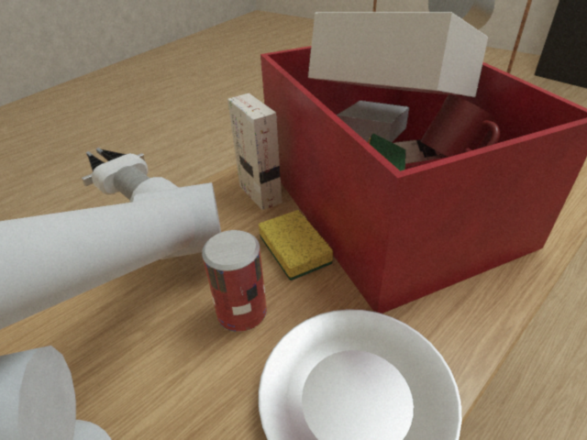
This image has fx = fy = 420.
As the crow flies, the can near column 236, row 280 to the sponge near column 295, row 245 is 0.16 m.
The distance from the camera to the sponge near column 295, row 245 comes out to 0.62 m.
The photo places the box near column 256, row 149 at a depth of 0.65 m.
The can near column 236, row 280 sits 0.48 m from the camera.
